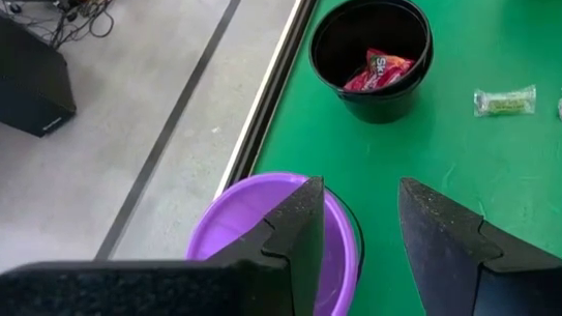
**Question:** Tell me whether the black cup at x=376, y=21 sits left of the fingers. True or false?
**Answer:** false

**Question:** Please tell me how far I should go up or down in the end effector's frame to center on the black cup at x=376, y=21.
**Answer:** up: 42 millimeters

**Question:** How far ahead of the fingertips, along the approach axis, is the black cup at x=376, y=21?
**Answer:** 383 millimeters

